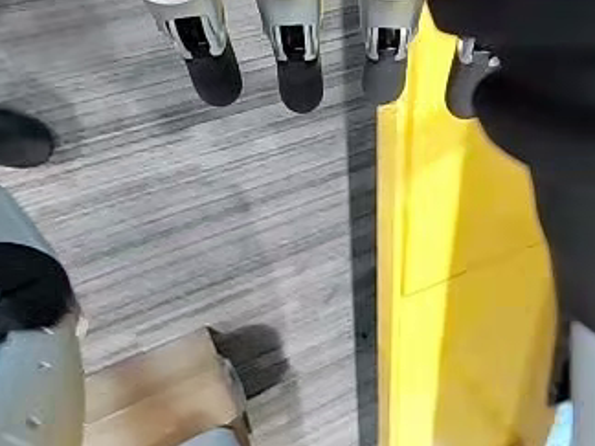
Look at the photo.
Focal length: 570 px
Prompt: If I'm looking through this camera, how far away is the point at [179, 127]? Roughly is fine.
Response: About 27 in from the camera.

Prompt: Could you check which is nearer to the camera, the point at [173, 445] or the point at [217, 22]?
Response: The point at [217, 22], by the look of it.

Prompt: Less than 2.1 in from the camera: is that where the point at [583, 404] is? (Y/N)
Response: N.

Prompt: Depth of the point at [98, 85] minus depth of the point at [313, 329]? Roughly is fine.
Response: Estimated -11 in.

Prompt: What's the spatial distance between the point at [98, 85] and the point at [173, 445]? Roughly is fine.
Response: 17 in or so.

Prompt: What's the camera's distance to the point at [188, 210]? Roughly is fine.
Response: Estimated at 29 in.

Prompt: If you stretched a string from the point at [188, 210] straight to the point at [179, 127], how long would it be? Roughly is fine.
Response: My estimate is 4 in.

